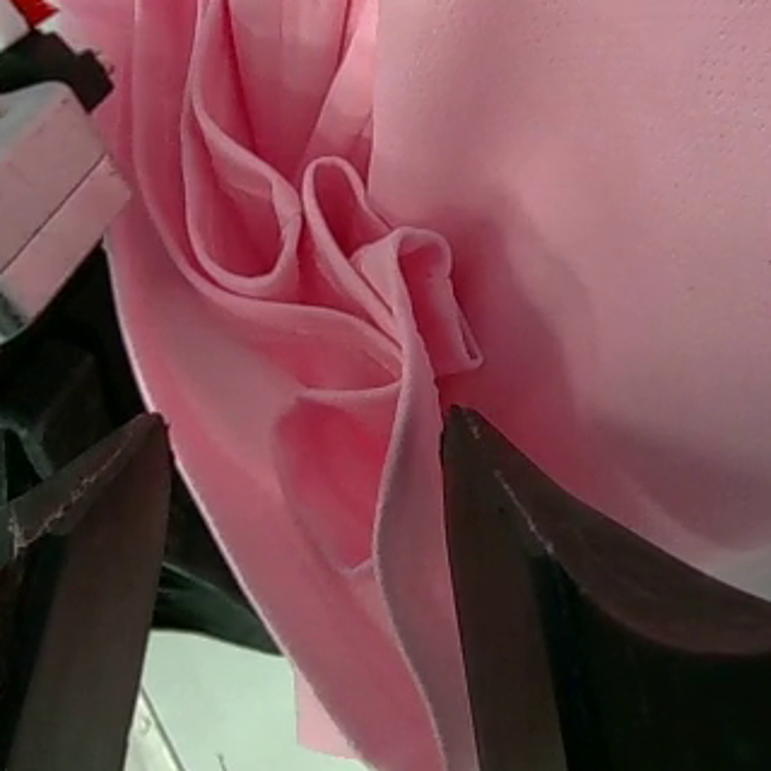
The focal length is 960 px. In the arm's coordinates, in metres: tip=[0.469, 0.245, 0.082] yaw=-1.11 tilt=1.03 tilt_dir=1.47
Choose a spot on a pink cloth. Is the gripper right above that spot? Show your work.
Pink cloth: at (615, 85)
Where the gripper would land: (410, 388)
Gap right in the image ≈ 0.021 m
Gap up in the image ≈ 0.051 m
Image right, in the arm's axes = (cos(yaw), sin(yaw)) = (cos(-1.11), sin(-1.11)) = (0.445, -0.896)
Image up, in the arm's axes = (-sin(yaw), cos(yaw)) = (0.896, 0.445)
Move = gap right × image right + gap up × image up = 0.021 × (0.445, -0.896) + 0.051 × (0.896, 0.445) = (0.055, 0.004) m
Target = tip + move = (0.469, 0.245) + (0.055, 0.004) = (0.524, 0.249) m
Length of the move = √(0.055² + 0.004²) = 0.055 m
Lined up (within 0.02 m)? 0.055 ≥ 0.02, so no
